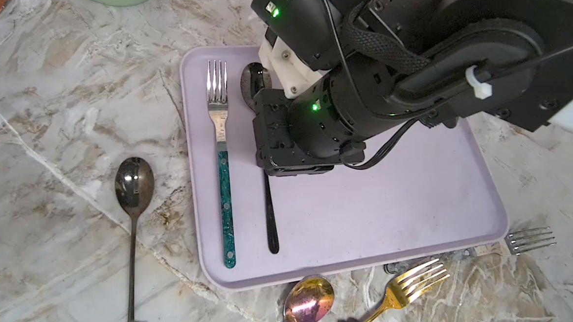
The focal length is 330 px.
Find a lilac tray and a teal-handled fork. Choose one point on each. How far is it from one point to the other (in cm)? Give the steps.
Lilac tray: at (420, 206), depth ~ 39.1 cm
Teal-handled fork: at (217, 98), depth ~ 38.4 cm
Offset in the image plane ~ 26.8 cm
Depth offset = 39.1 - 38.4 = 0.7 cm
Total distance = sqrt(offset in the image plane**2 + depth offset**2) = sqrt(26.8**2 + 0.7**2) = 26.8 cm
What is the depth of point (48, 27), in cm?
38.0
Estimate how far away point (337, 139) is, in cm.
24.2
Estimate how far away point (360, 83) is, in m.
0.20
